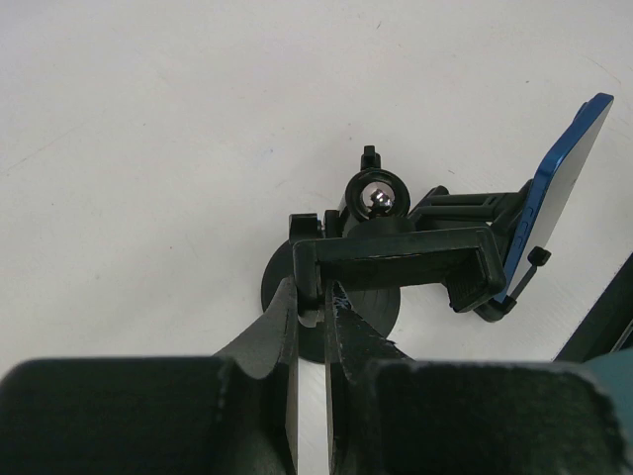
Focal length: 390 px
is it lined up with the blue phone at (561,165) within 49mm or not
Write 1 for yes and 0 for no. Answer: 0
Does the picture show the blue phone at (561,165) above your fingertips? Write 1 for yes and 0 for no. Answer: 1
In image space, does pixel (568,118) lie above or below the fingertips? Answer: above
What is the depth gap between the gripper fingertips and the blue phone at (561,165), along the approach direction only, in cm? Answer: 6.1cm
